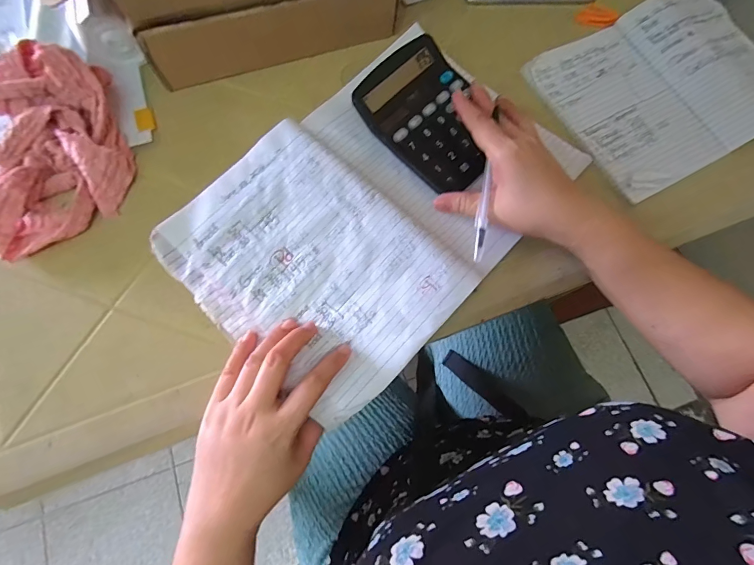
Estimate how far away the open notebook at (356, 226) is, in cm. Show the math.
Opposite edges: (155, 255), (421, 25)
True size: about 33.8 cm
Size in the image = sqrt((421 - 155)^2 + (255 - 25)^2) = 352 px
Focal length: about 390 px
Distance from the camera = focal length * true size / size in the image = 390 * 33.8 / 352 = 37.4 cm
